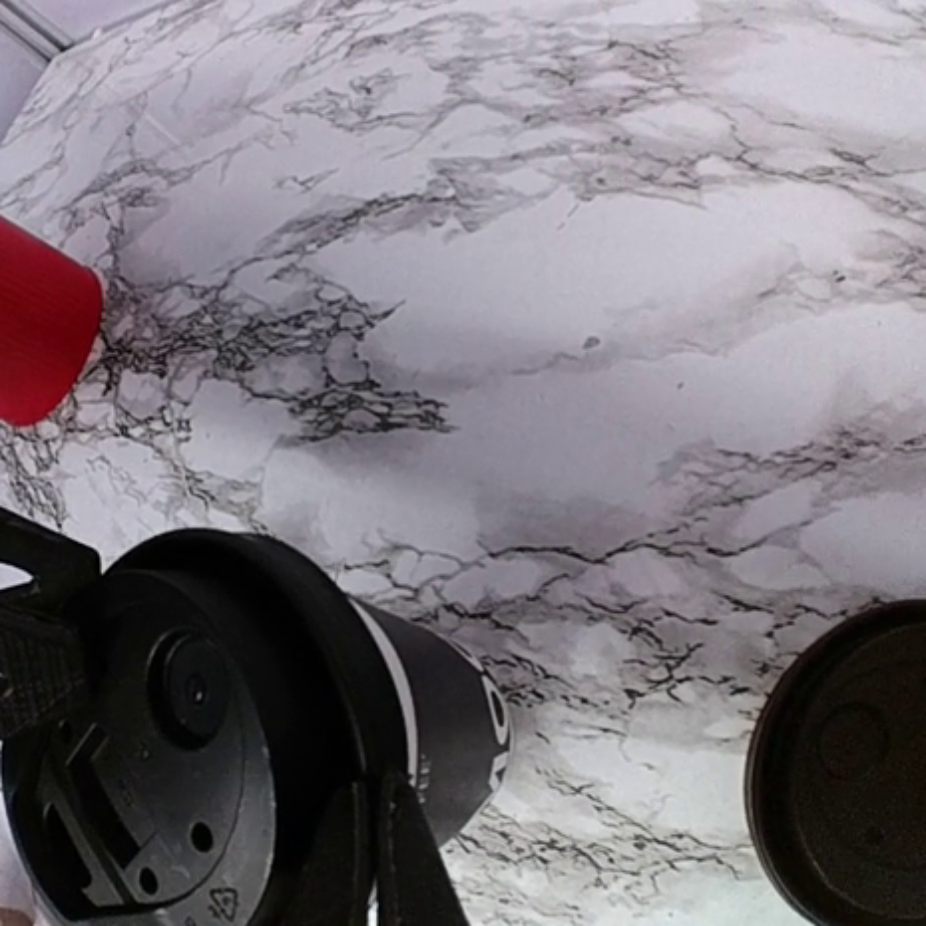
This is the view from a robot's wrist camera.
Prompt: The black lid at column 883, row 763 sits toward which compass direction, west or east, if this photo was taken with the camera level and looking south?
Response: West

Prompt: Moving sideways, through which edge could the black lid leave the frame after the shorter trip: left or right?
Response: Right

